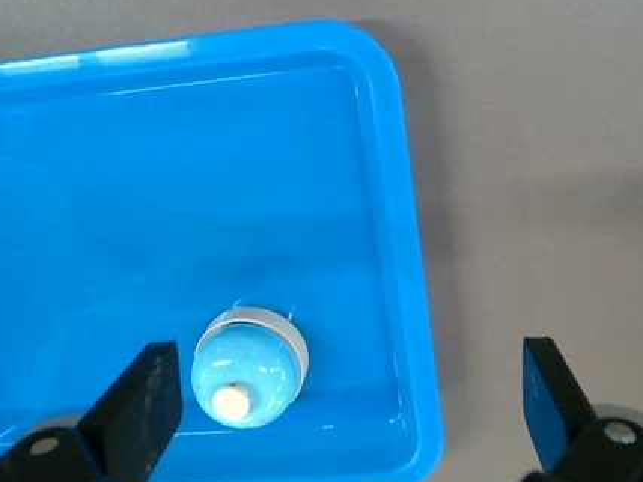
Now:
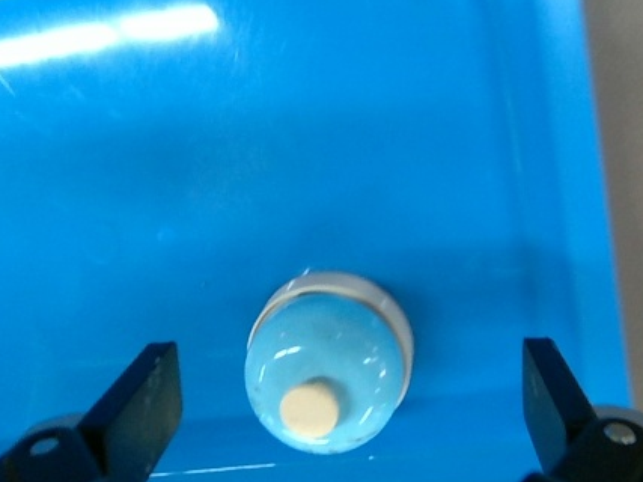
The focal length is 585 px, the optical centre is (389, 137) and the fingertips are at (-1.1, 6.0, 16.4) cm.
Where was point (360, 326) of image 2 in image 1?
[269, 346]
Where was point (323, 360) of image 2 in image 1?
[242, 369]
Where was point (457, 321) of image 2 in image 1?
[338, 343]
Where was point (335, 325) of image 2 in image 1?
[253, 346]
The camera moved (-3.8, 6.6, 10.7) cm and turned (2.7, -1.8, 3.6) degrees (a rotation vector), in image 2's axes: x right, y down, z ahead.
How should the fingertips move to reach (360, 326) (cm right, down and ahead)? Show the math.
Same point in image 1: (269, 346)
Lens distortion: small
With the camera's turn undone = (269, 346) rotated by (-2.7, 1.8, -3.6) degrees = (300, 383)
Disparity in x = 300 - 360 = -60 px
Pixels from centre = 300 - 389 = -89 px
Depth = (focal length × move right - pixels from centre × move ahead) / disparity = (585 × (-3.8) - (-89) × 10.7) / (-60) = (-2223 - (-952.3)) / (-60) = -1270.7 / (-60) = 21.2 cm
Right of the camera = (x - centre x) × depth / focal length = (360 - 389) × 21.2 / 585 = -1.1 cm
Down from the camera = (y - centre y) × depth / focal length = (326 - 137) × 21.2 / 585 = 6.8 cm
Offset = (right, down, depth) - fingertips = (-1.1, 6.8, 21.2) - (-1.1, 6.0, 16.4) = (0.0, 0.8, 4.8) cm
Would closing now pinch that exact spot? no
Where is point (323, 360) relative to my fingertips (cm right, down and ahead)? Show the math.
Same point in image 1: (242, 369)
Lens distortion: small
With the camera's turn undone = (242, 369) rotated by (-2.7, 1.8, -3.6) degrees = (274, 408)
Disparity in x = 274 - 323 = -49 px
Pixels from centre = 274 - 389 = -115 px
Depth = (focal length × move right - pixels from centre × move ahead) / disparity = (585 × (-3.8) - (-115) × 10.7) / (-49) = (-2223 - (-1230.5)) / (-49) = -992.5 / (-49) = 20.3 cm
Right of the camera = (x - centre x) × depth / focal length = (323 - 389) × 20.3 / 585 = -2.3 cm
Down from the camera = (y - centre y) × depth / focal length = (360 - 137) × 20.3 / 585 = 7.7 cm
Offset = (right, down, depth) - fingertips = (-2.3, 7.7, 20.3) - (-1.1, 6.0, 16.4) = (-1.2, 1.7, 3.9) cm
Would closing now pinch that exact spot? no
